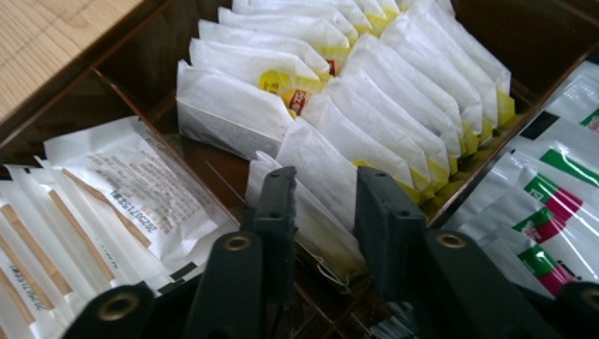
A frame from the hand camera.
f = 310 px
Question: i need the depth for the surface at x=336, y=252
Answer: approx. 4.6 in

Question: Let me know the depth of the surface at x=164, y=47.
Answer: approx. 5.1 in

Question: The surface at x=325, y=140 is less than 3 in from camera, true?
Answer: no

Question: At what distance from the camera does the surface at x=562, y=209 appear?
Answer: approx. 3.5 in

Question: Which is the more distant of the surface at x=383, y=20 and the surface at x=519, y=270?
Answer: the surface at x=383, y=20

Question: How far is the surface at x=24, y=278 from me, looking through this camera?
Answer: approx. 4.1 in

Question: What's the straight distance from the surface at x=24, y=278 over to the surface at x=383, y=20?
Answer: approx. 6.5 in

